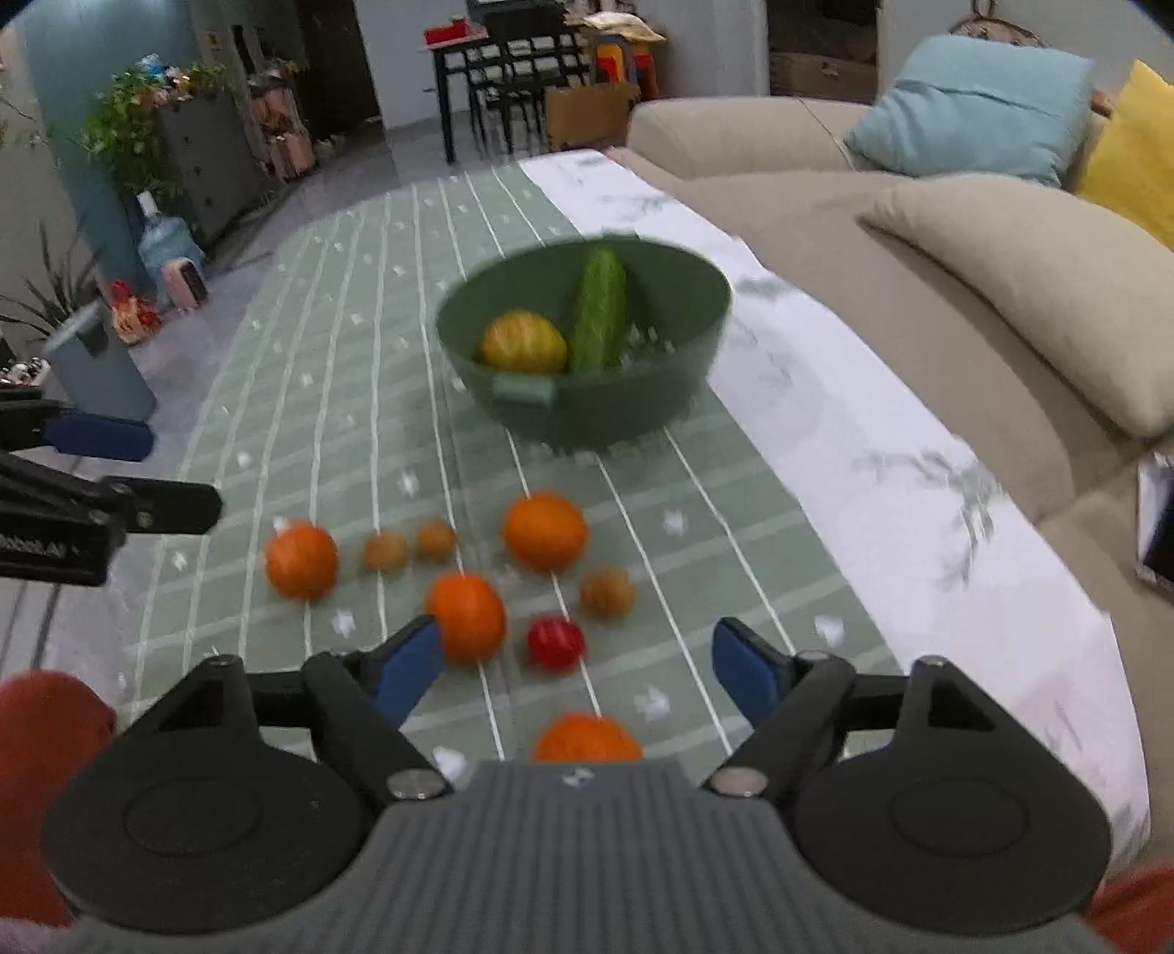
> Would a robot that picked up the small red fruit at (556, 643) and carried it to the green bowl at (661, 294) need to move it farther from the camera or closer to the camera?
farther
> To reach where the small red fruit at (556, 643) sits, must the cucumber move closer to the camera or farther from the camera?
closer
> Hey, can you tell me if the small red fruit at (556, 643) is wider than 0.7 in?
yes
